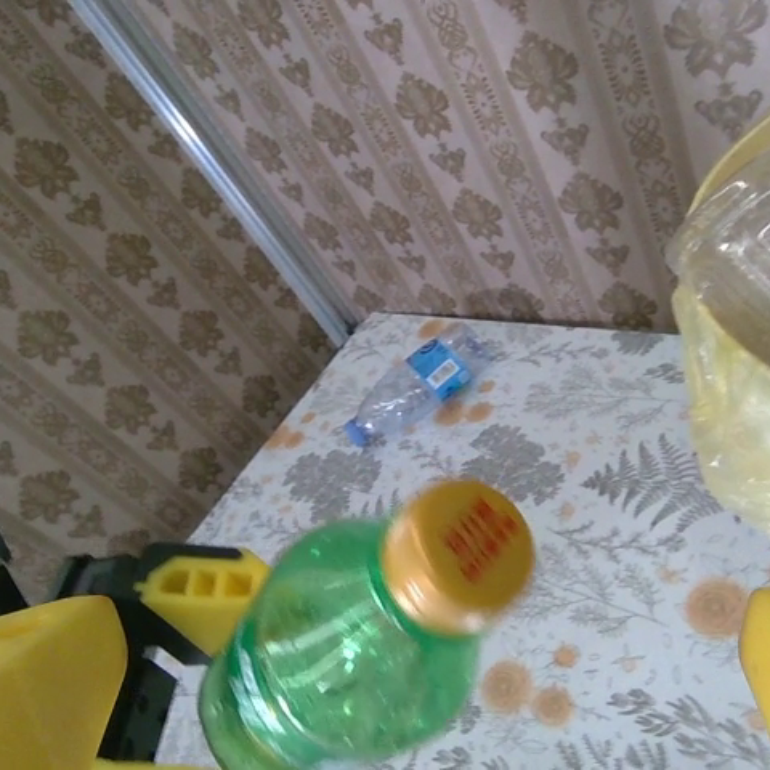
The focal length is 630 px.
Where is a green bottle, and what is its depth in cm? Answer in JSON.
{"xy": [347, 664], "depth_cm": 13.9}
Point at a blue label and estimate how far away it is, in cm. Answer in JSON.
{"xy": [432, 361], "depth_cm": 75.1}
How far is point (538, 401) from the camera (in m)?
0.690
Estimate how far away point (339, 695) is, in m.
0.141
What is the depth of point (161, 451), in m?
0.854
